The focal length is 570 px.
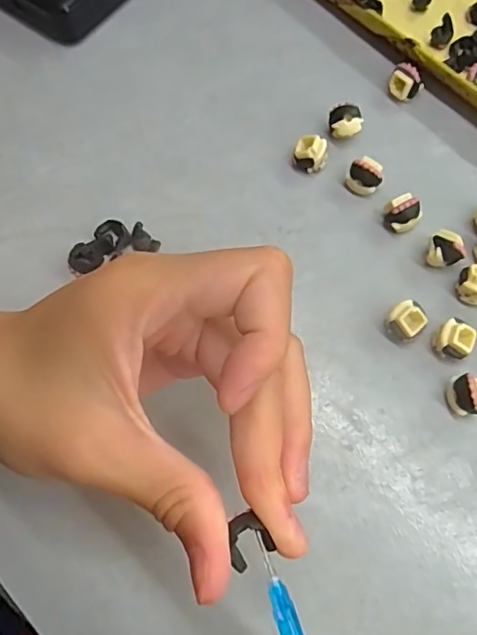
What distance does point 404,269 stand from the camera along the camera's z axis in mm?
258

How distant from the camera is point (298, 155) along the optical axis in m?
0.270

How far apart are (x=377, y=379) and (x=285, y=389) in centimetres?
8.4

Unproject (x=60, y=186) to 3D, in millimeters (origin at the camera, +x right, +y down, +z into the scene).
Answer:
(-89, -66, 288)

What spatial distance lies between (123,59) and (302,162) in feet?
0.409

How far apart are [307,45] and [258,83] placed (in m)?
0.038

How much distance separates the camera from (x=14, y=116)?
0.997ft

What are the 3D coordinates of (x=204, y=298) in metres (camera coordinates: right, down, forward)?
(-0.009, -0.005, 0.153)

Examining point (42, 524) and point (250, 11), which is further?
point (250, 11)

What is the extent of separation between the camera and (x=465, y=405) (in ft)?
0.743

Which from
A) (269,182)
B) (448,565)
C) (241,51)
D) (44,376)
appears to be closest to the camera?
(44,376)

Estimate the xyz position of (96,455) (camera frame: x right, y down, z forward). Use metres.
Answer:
(-0.040, 0.039, 0.163)

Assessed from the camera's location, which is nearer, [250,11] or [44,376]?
[44,376]

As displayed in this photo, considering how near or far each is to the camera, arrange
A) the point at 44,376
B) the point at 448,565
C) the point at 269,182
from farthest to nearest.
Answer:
the point at 269,182
the point at 448,565
the point at 44,376

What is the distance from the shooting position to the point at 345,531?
0.220 m

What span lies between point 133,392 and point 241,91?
0.640 feet

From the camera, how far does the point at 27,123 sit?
0.301m

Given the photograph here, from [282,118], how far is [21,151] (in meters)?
0.135

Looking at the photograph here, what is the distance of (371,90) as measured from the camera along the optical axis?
291 mm

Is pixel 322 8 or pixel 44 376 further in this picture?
pixel 322 8

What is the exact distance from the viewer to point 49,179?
28.8 centimetres

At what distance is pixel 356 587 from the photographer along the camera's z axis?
212mm

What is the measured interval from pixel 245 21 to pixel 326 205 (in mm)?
127
